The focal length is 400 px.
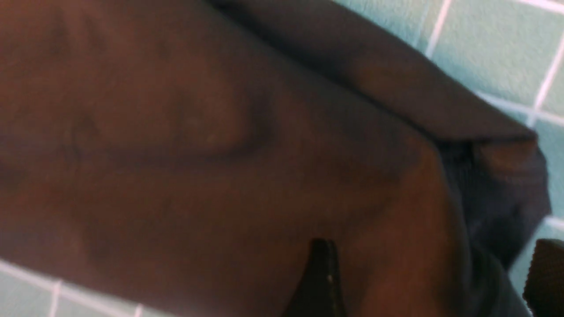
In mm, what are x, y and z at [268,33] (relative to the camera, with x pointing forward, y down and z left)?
(161, -53, 9)

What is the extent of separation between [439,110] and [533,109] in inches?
1.40

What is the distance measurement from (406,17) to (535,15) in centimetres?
4.6

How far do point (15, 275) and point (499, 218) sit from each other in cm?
23.7

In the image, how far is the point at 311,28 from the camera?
159 mm

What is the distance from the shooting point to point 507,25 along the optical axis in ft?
0.494

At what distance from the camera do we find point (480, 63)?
15.5 cm

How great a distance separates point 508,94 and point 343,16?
2.77 inches

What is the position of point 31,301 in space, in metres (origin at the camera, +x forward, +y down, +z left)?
(0.212, 0.072, 0.137)

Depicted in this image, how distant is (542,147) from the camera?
0.156 m

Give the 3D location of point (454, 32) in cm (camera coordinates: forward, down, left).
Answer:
(15.5, -5.1, -6.3)

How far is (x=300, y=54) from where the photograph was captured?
161 mm

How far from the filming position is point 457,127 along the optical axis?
0.155 m

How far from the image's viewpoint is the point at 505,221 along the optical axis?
15.7 cm

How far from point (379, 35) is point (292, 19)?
3.5 centimetres

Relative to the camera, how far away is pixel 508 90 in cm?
15.5

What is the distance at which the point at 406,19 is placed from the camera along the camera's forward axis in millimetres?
157

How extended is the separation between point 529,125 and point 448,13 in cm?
5.3
